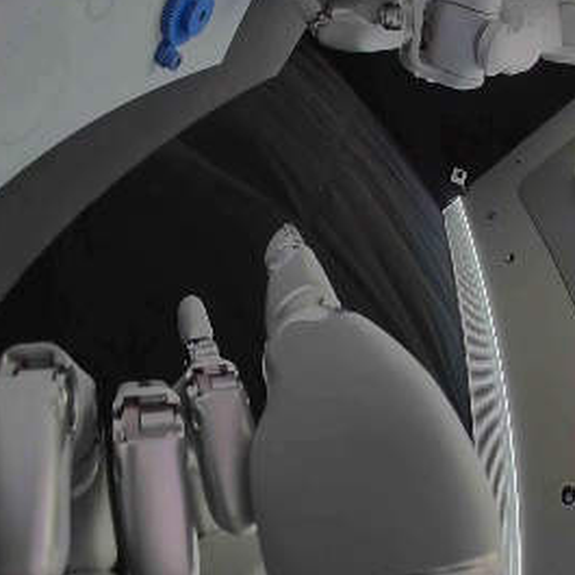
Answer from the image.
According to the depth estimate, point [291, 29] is 574 mm from the camera.
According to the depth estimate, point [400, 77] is 2419 mm from the camera.
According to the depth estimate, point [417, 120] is 2610 mm from the camera.
